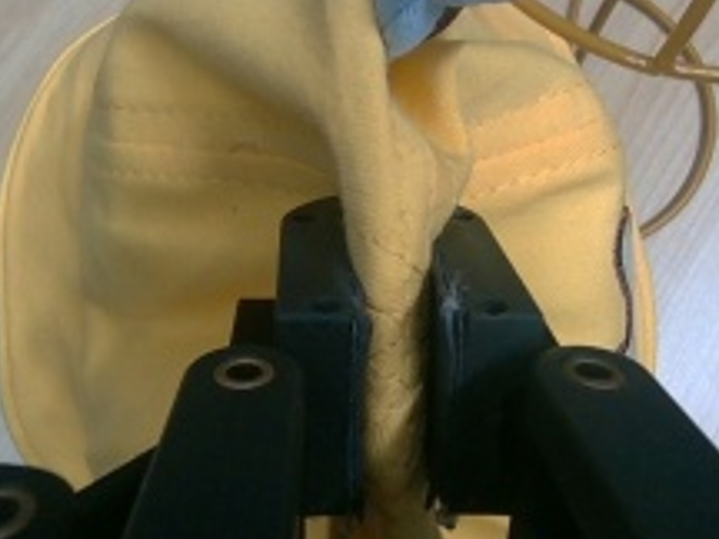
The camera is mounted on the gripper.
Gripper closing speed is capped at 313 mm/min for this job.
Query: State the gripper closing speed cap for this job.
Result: 313 mm/min
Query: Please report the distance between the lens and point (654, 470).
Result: Close to 6.2 centimeters.
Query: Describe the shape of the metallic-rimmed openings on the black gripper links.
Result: They are round holes that look oval from this angle.
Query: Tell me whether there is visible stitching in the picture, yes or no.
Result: Yes, there is stitching.
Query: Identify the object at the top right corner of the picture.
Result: It is a tan or golden rack-like object made of curved wire or thin rods.
